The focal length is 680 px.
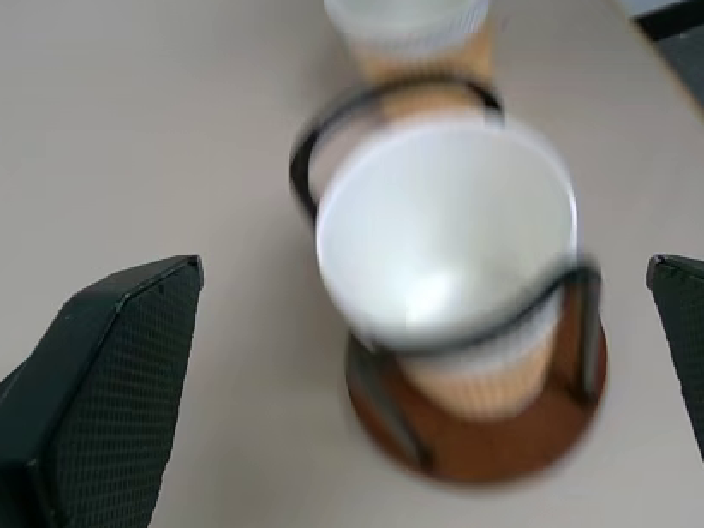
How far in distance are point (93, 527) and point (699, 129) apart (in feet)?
1.00

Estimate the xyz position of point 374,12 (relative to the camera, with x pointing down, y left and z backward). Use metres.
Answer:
(-0.109, -0.010, -0.287)

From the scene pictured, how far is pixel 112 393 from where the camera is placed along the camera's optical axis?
0.234 feet

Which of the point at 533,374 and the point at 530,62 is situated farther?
the point at 530,62

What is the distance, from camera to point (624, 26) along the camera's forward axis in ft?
1.09

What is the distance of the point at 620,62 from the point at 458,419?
0.633 ft

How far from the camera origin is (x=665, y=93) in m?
0.31

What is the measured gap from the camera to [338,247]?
20.8 cm

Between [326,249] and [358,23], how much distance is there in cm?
11.7

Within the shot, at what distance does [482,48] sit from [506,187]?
9.5 cm

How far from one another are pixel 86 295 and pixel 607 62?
308 millimetres

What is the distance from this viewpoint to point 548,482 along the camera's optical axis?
24.7cm

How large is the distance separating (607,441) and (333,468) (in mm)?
103

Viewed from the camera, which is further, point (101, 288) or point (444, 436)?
point (444, 436)

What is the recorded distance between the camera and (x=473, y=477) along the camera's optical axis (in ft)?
0.81

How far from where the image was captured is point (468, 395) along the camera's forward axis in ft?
0.73

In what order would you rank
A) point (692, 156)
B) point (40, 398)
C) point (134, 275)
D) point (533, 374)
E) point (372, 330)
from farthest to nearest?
point (692, 156)
point (533, 374)
point (372, 330)
point (134, 275)
point (40, 398)

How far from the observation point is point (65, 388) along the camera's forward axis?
0.213 ft

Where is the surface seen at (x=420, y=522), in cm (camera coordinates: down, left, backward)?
(9.4, -2.5, -25.2)

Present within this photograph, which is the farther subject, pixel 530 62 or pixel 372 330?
pixel 530 62

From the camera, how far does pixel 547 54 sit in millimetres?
336

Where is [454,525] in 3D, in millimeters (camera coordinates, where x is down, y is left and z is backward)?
(94, -37, -248)

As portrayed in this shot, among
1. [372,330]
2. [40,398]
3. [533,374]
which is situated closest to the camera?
[40,398]
